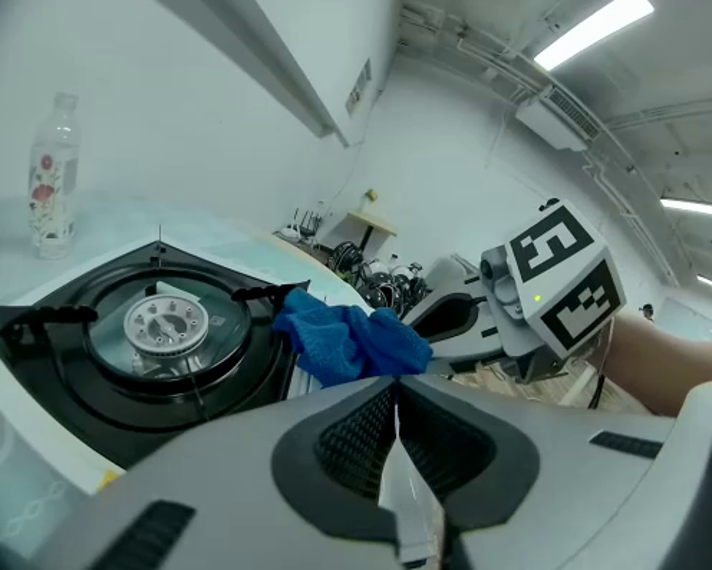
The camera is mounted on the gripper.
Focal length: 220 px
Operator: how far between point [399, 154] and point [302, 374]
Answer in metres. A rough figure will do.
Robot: It's about 2.9 m.
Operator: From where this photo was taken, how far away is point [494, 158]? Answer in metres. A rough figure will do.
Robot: Close to 2.2 m.
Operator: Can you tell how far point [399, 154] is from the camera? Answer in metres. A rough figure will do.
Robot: Depth: 2.4 m.
